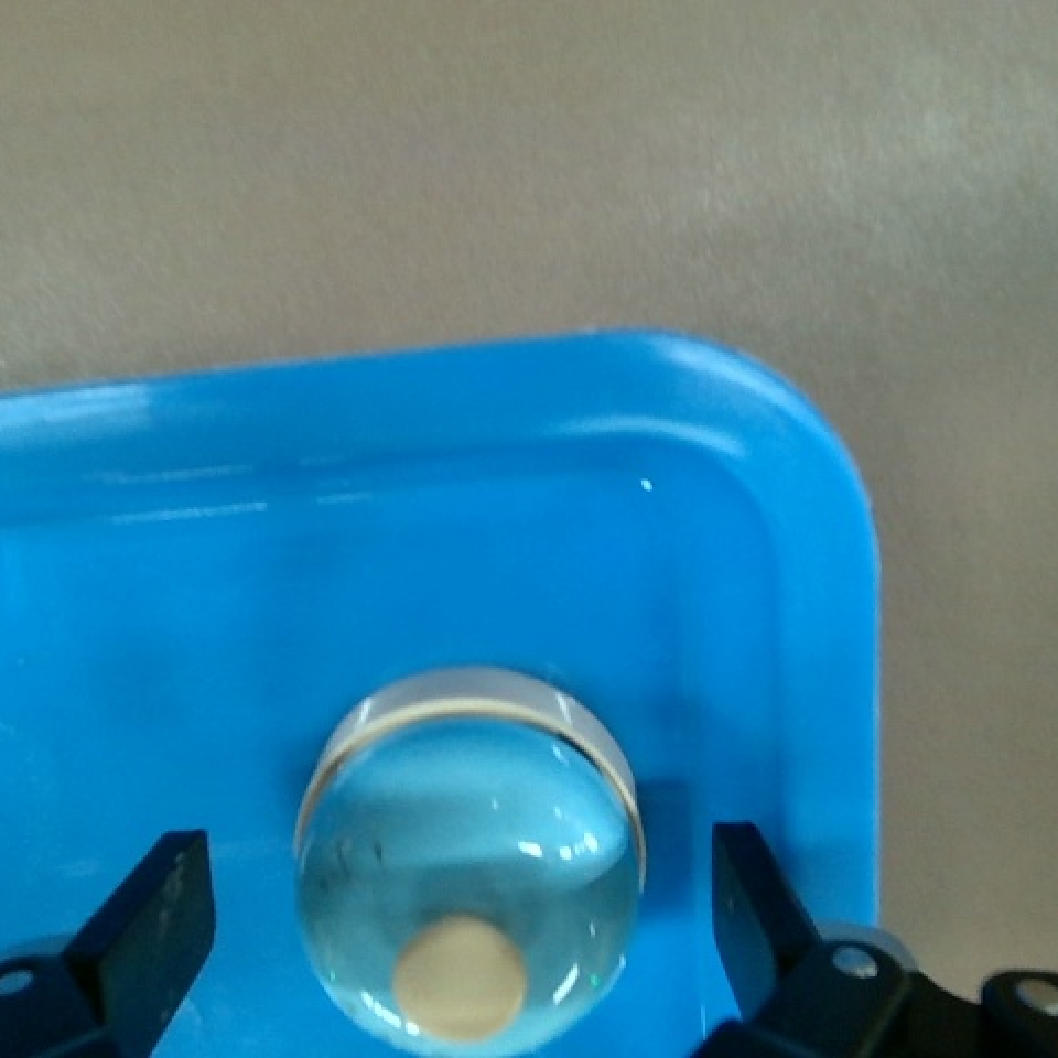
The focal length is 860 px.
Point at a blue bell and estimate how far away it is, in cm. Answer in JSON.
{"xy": [470, 858], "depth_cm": 12.6}
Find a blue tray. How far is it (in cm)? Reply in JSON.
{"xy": [799, 574], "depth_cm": 12.4}
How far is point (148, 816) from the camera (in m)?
0.167
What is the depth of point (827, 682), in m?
0.127
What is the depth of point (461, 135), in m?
0.139
